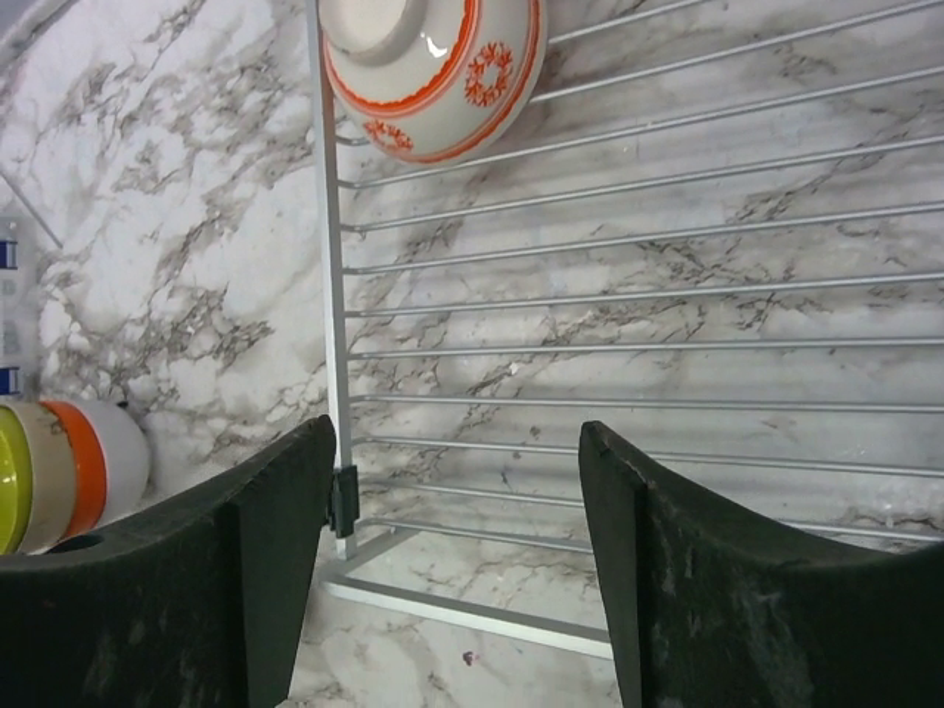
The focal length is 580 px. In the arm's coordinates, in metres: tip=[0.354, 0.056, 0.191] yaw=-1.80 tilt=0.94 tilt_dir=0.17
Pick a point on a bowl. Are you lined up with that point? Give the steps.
Bowl: pixel (434, 77)
Going straight down, the gripper lands at: (622, 384)
Gap right in the picture ~ -0.054 m
Gap up in the picture ~ 0.134 m
Picture right, in the arm's axes = (cos(yaw), sin(yaw)) = (cos(-1.80), sin(-1.80)) = (-0.227, -0.974)
Picture up, in the arm's axes = (-sin(yaw), cos(yaw)) = (0.974, -0.227)
Move = gap right * picture right + gap up * picture up = -0.054 * (-0.227, -0.974) + 0.134 * (0.974, -0.227) = (0.143, 0.022) m
Target = tip + move = (0.354, 0.056) + (0.143, 0.022) = (0.497, 0.078) m
Distance to move = sqrt(0.143**2 + 0.022**2) = 0.145 m
Lined up (within 0.02 m)? 0.145 >= 0.02, so no
